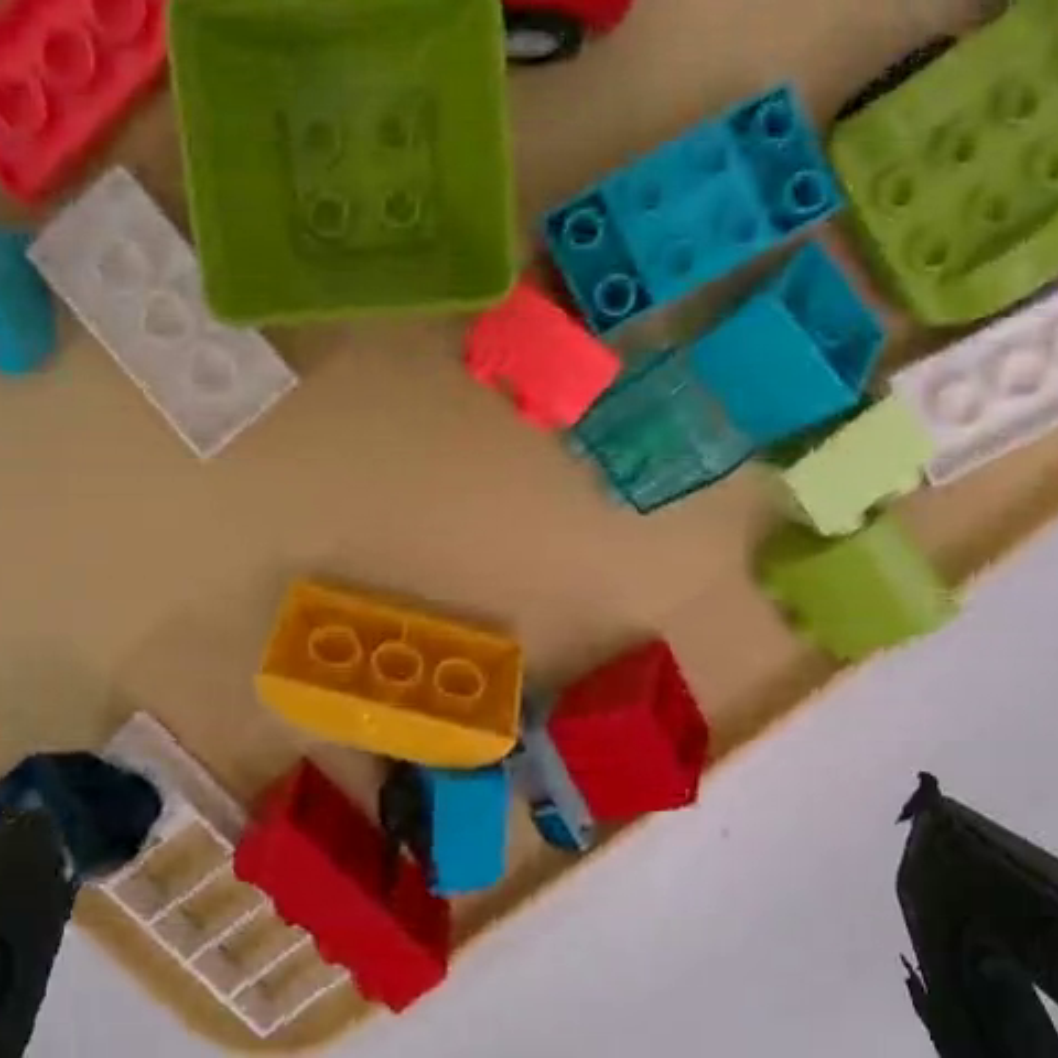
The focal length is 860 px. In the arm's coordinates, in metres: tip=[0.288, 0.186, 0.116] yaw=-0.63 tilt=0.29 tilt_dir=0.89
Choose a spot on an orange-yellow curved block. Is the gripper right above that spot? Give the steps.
Orange-yellow curved block: at (393, 673)
Where the gripper would land: (473, 578)
Offset right in the image ≈ -0.020 m
Offset up in the image ≈ -0.021 m
Image right, in the arm's axes = (cos(yaw), sin(yaw)) = (cos(-0.63), sin(-0.63)) = (0.808, -0.589)
Image up, in the arm's axes = (-sin(yaw), cos(yaw)) = (0.589, 0.808)
Move = offset right × image right + offset up × image up = -0.020 × (0.808, -0.589) + (-0.021) × (0.589, 0.808) = (-0.029, -0.005) m
Target = tip + move = (0.288, 0.186) + (-0.029, -0.005) = (0.259, 0.181) m
Length of the move = √((-0.029)² + (-0.005)²) = 0.029 m
Lined up (within 0.02 m)? 0.029 ≥ 0.02, so no
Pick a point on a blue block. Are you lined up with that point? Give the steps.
Blue block: at (468, 829)
Where the gripper would land: (473, 578)
Offset right in the image ≈ -0.002 m
Offset up in the image ≈ -0.058 m
Image right, in the arm's axes = (cos(yaw), sin(yaw)) = (cos(-0.63), sin(-0.63)) = (0.808, -0.589)
Image up, in the arm's axes = (-sin(yaw), cos(yaw)) = (0.589, 0.808)
Move = offset right × image right + offset up × image up = -0.002 × (0.808, -0.589) + (-0.058) × (0.589, 0.808) = (-0.036, -0.046) m
Target = tip + move = (0.288, 0.186) + (-0.036, -0.046) = (0.252, 0.140) m
Length of the move = √((-0.036)² + (-0.046)²) = 0.058 m
Lined up (within 0.02 m)? 0.058 ≥ 0.02, so no
